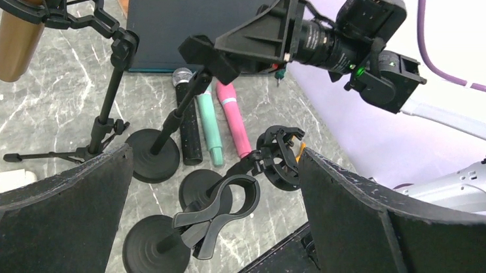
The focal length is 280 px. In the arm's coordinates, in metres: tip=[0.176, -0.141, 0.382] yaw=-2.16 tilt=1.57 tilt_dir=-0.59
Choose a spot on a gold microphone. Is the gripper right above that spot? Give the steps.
Gold microphone: at (20, 32)
Where the gripper would land: (97, 272)
Error right in the image ≈ -0.152 m
Error up in the image ≈ 0.141 m
Image right, in the arm's axes = (cos(yaw), sin(yaw)) = (cos(-2.16), sin(-2.16)) = (-0.556, -0.831)
Image up, in the arm's axes = (-sin(yaw), cos(yaw)) = (0.831, -0.556)
Move = error right × image right + error up × image up = -0.152 × (-0.556, -0.831) + 0.141 × (0.831, -0.556) = (0.202, 0.048) m
Goal = tip + move = (0.176, -0.141) + (0.202, 0.048) = (0.378, -0.093) m
Length of the move = √(0.202² + 0.048²) = 0.208 m
Lined up (within 0.02 m)? 0.208 ≥ 0.02, so no
